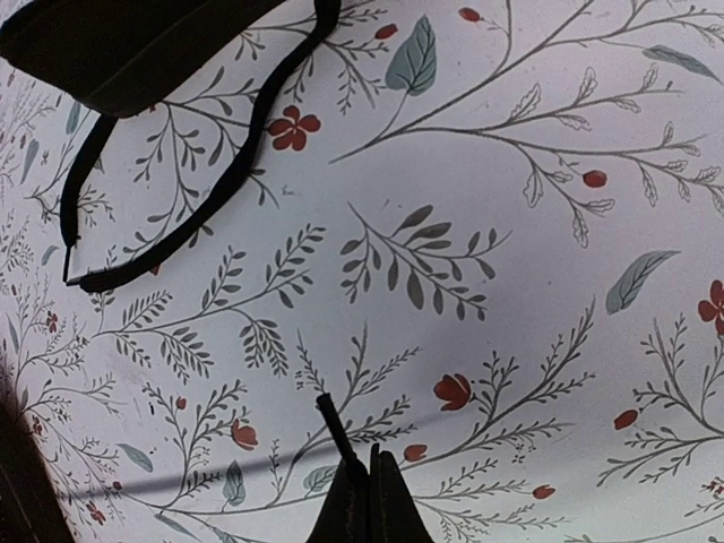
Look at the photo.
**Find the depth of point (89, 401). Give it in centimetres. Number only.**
16.2

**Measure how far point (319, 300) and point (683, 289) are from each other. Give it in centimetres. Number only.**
12.1

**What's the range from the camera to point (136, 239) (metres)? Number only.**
0.150

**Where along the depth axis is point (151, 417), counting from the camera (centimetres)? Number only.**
14.8

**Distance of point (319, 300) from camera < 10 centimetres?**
No.

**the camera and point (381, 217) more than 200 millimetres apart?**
No.

